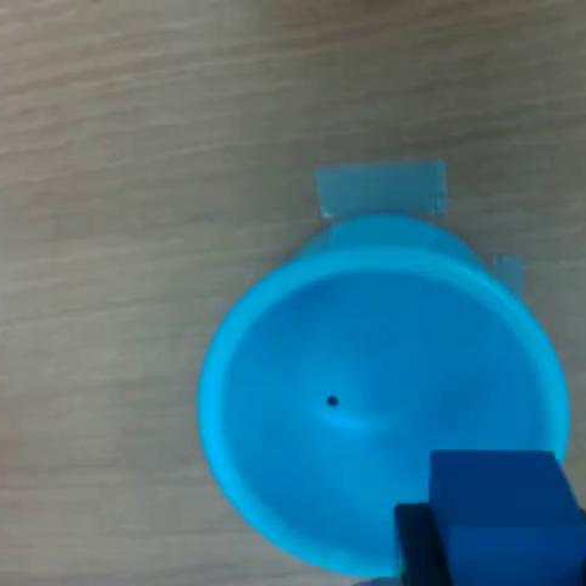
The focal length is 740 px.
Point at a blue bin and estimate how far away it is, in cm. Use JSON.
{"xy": [380, 350], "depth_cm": 27.2}
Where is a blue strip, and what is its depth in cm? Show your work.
Pixel: (396, 188)
Edges: (318, 192), (446, 186)
Span in pixels = sqrt((446 - 318)^2 + (192 - 186)^2) = 128 px
Real span ≈ 4.4 cm
Distance from the camera = focal length * real span / span in pixels = 740 * 4.4 / 128 = 25.4 cm
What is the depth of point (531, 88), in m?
0.241
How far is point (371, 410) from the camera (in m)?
0.279
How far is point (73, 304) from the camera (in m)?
0.280
